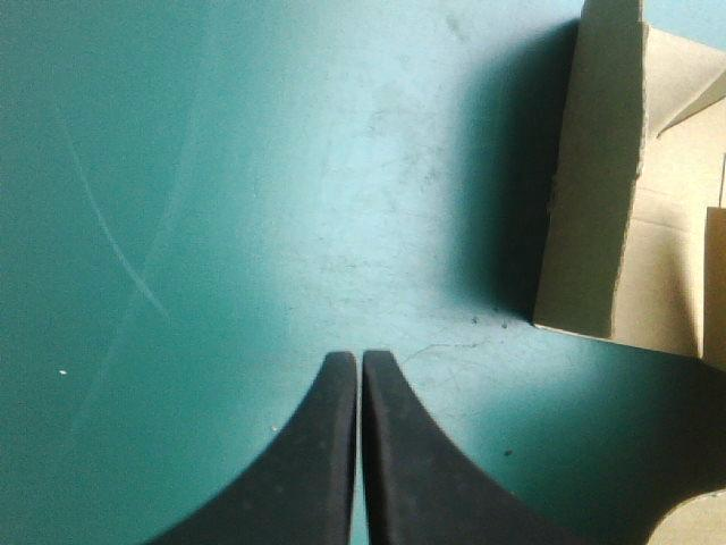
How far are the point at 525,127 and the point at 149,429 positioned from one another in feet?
0.801

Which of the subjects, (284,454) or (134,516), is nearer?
(284,454)

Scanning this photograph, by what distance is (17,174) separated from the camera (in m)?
0.260

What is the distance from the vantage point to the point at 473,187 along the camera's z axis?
299 millimetres

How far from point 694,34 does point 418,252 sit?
206 millimetres

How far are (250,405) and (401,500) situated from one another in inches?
8.59

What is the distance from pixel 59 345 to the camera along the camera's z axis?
10.19 inches

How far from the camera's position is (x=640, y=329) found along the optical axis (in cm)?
31.0

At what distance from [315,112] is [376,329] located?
115 mm

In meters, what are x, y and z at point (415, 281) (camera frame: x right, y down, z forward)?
(0.030, 0.019, 0.290)

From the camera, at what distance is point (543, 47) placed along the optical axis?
31.0cm

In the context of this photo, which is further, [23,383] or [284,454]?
[23,383]

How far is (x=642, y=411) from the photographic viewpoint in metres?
0.308

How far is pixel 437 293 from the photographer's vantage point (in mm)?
292

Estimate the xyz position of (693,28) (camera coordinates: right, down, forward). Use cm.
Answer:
(19.2, -12.3, 32.4)

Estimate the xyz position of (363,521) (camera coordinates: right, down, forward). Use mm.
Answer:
(2, 136, 277)

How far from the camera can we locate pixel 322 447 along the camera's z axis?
0.080 metres

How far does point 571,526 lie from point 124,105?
31.0 centimetres

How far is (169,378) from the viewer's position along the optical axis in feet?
0.874

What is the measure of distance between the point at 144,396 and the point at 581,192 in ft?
0.752

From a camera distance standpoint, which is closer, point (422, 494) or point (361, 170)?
point (422, 494)
